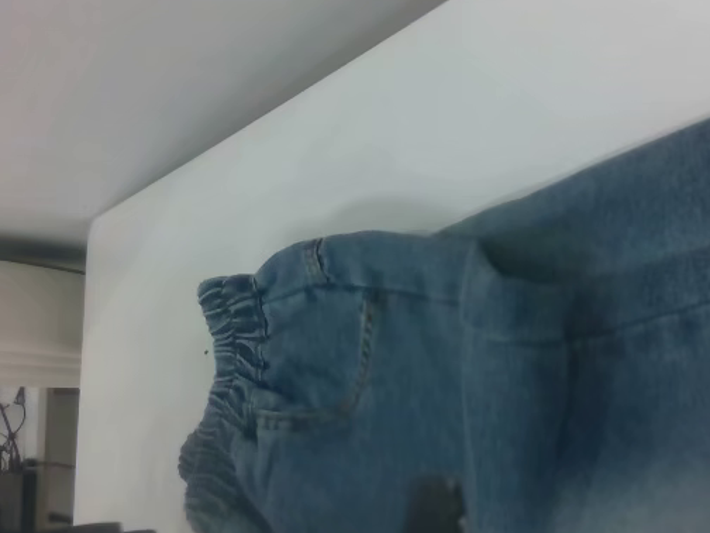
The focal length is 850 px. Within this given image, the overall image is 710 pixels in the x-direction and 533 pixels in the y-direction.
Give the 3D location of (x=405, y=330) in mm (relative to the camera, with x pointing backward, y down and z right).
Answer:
(-400, 30, 23)

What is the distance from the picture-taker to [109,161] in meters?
0.728

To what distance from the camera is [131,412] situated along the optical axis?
0.766 metres

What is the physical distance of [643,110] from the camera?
12.84 inches

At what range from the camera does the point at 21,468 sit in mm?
1592

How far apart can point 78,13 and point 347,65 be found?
0.511ft

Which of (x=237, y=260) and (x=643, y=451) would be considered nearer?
(x=643, y=451)

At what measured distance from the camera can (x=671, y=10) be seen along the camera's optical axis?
0.321 meters

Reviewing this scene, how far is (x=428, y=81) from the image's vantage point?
0.445 m

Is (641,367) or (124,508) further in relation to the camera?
(124,508)

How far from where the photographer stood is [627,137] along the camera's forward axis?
33.0 cm

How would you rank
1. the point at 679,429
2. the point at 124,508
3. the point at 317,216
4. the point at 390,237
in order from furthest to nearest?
the point at 124,508
the point at 317,216
the point at 390,237
the point at 679,429

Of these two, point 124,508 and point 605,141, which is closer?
point 605,141

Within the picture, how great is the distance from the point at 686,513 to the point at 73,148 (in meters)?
0.563

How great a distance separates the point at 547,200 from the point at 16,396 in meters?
1.546

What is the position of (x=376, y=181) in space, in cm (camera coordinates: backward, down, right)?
(-47.6, -4.7, 1.2)

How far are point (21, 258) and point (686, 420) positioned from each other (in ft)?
2.821

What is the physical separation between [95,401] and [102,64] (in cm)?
41.2

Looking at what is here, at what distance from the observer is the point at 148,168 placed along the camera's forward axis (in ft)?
2.449

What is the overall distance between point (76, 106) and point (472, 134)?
1.090 feet

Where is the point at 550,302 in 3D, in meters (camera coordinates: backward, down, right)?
(-0.325, 0.014, 0.074)

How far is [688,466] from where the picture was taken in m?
0.280

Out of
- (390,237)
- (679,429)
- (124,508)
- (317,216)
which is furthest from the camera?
(124,508)
